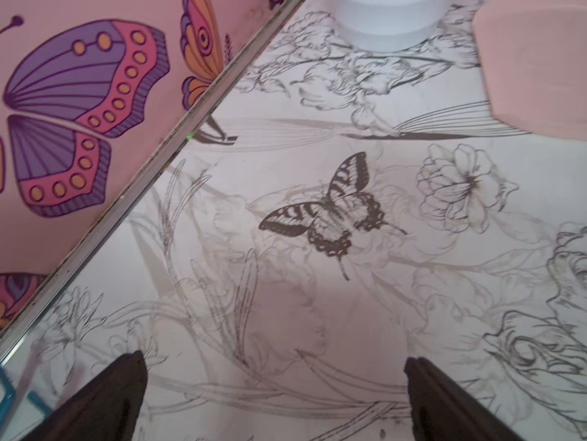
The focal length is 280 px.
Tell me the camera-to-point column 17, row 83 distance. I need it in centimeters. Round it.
Looks like 18 centimetres.
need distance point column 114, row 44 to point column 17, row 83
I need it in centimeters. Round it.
Straight line: 8 centimetres.
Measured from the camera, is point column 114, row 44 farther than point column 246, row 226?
yes
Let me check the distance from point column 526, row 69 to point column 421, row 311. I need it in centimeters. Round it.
Just about 19 centimetres.
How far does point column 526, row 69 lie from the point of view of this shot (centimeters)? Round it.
The depth is 22 centimetres.
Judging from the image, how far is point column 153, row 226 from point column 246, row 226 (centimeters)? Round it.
About 7 centimetres.
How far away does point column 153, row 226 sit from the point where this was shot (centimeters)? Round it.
Depth: 20 centimetres.
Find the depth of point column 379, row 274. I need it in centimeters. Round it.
I'd say 17 centimetres.
